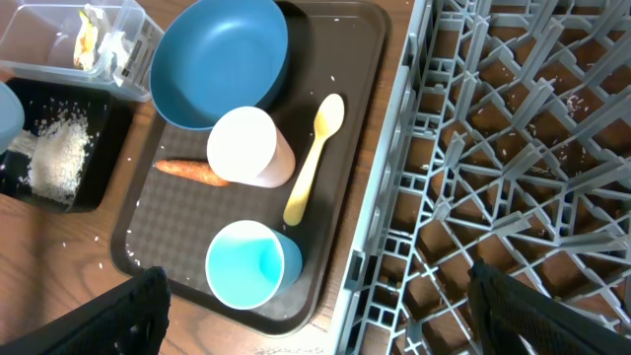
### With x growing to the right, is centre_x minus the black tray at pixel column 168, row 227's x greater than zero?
yes

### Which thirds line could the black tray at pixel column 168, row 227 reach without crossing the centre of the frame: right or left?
left

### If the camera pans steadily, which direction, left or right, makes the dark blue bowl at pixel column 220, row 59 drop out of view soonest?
right

